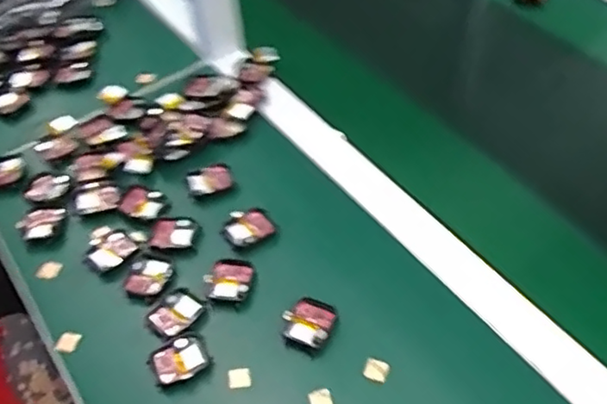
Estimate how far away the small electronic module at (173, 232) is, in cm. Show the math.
Edges: (150, 234), (196, 234)
True size ≈ 4.3 cm
Size in pixels = 196 − 150 = 46 px
Focal length ≈ 620 px
Depth = focal length × true size ÷ size in pixels = 620 × 4.3 ÷ 46 = 58.0 cm
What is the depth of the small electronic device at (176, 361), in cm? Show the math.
Edges: (152, 372), (206, 349)
True size ≈ 4.7 cm
Size in pixels = √((206 − 152)² + (372 − 349)²) = 59 px
Depth = focal length × true size ÷ size in pixels = 620 × 4.7 ÷ 59 = 49.4 cm
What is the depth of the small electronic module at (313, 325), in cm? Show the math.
Edges: (284, 311), (331, 335)
True size ≈ 4.3 cm
Size in pixels = √((331 − 284)² + (335 − 311)²) = 53 px
Depth = focal length × true size ÷ size in pixels = 620 × 4.3 ÷ 53 = 50.3 cm
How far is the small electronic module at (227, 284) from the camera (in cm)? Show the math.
Edges: (205, 281), (254, 281)
True size ≈ 4.3 cm
Size in pixels = 254 − 205 = 49 px
Depth = focal length × true size ÷ size in pixels = 620 × 4.3 ÷ 49 = 54.4 cm
